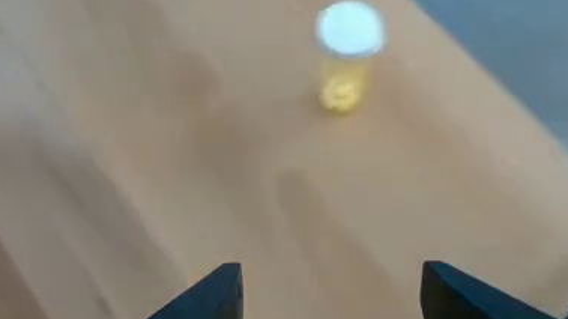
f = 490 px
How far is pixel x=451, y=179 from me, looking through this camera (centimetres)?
24.9 centimetres or so.
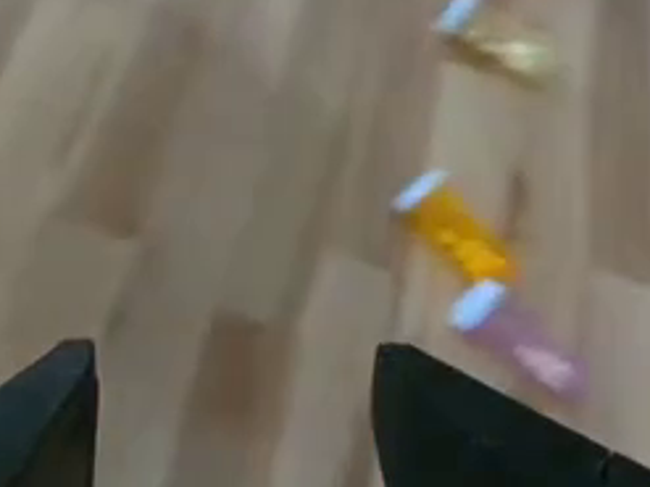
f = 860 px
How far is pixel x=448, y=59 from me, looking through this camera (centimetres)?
50.4 centimetres or so.
